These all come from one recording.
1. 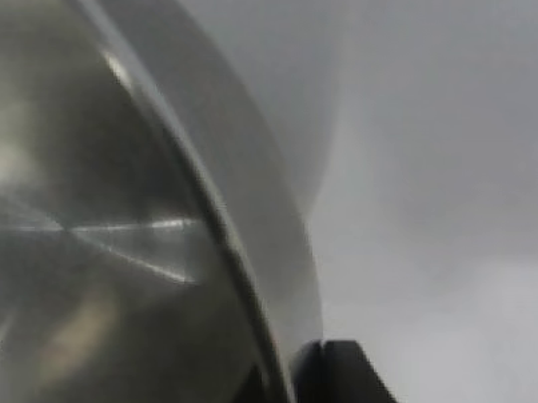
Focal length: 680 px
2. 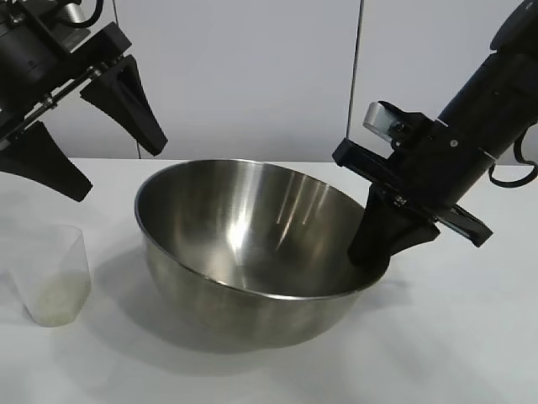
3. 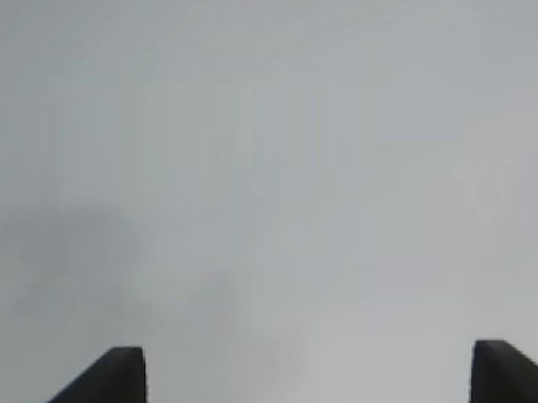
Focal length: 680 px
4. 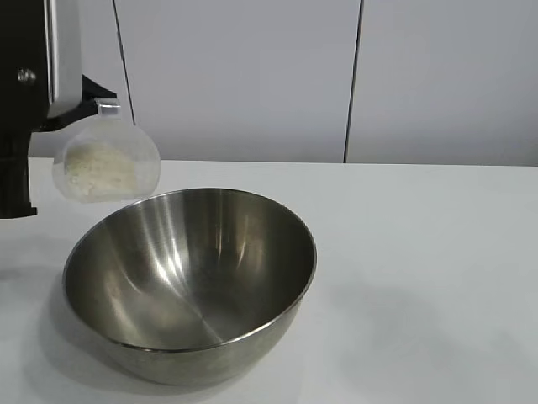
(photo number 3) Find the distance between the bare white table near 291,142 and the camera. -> Depth: 0.466 m.
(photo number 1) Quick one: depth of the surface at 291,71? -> The depth is 0.206 m.
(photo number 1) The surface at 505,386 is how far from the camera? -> Estimated at 0.193 m.
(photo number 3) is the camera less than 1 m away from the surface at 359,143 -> yes
